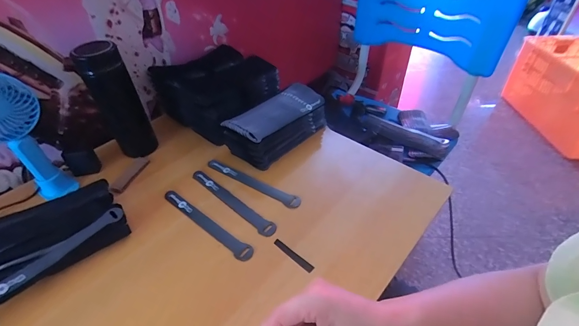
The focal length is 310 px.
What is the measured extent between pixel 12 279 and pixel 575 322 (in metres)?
0.60

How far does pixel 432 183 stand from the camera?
22.71 inches

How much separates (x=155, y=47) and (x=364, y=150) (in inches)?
21.38

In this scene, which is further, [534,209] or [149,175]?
[534,209]

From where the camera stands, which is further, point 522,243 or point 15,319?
point 522,243

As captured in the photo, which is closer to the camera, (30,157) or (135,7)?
(30,157)

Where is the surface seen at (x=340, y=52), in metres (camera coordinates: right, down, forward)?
(0.250, -0.546, 1.510)

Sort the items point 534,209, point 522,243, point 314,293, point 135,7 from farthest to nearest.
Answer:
point 534,209 > point 522,243 > point 135,7 > point 314,293

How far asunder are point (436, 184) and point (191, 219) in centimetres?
44.4

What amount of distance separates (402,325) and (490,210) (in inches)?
53.79

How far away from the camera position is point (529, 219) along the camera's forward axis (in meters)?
1.40

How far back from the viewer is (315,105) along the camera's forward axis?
643 millimetres

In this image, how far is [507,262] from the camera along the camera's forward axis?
1.14 m

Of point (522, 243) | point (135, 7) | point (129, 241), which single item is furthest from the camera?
point (522, 243)

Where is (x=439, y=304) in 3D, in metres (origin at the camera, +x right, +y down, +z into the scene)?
(0.148, 0.139, 0.300)

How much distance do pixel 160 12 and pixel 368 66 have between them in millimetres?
919

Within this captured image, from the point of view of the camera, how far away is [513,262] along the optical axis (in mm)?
1150

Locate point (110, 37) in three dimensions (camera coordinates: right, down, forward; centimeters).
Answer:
(-37.9, -26.6, 64.7)

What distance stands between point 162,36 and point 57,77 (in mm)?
245

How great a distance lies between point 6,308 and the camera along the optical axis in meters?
0.41

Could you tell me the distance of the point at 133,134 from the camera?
0.61 m

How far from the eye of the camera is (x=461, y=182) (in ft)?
4.83

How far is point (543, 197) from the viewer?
5.274 ft
